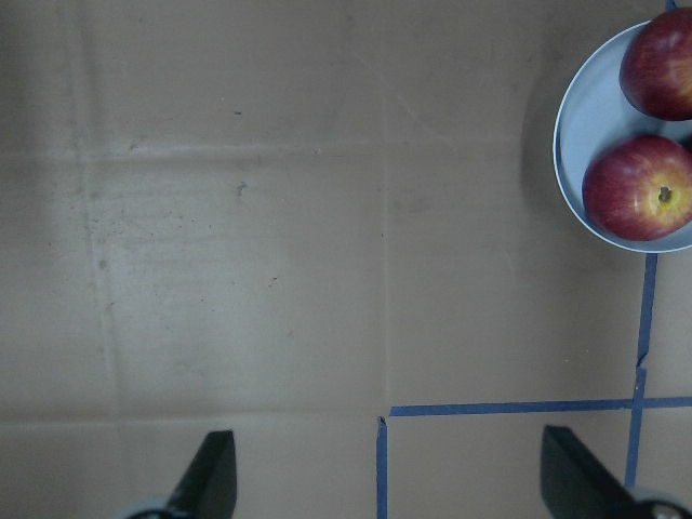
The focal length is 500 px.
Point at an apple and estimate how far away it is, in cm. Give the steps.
Position in the image: (638, 184)
Opposite edges: (636, 136), (636, 240)
Size in pixels = 240 - 136 = 104 px
True size ~ 7.7 cm
Depth = focal length * true size / size in pixels = 500 * 7.7 / 104 = 37.0 cm
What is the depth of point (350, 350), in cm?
44.9
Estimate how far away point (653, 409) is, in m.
0.463
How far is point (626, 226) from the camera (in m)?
0.371
